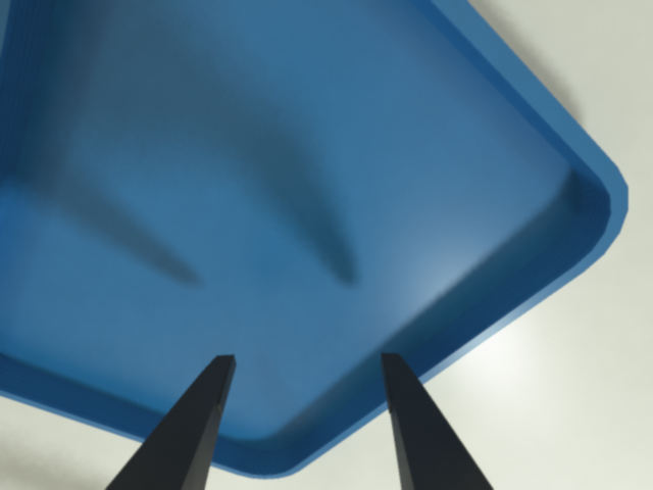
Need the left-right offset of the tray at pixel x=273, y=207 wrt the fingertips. left: 0.013 meters
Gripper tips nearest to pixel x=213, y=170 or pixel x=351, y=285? pixel x=351, y=285
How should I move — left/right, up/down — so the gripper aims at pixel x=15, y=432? left: 0.205 meters, down: 0.110 meters
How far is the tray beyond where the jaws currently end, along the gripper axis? approx. 0.024 meters
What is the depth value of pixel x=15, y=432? approx. 0.219 meters
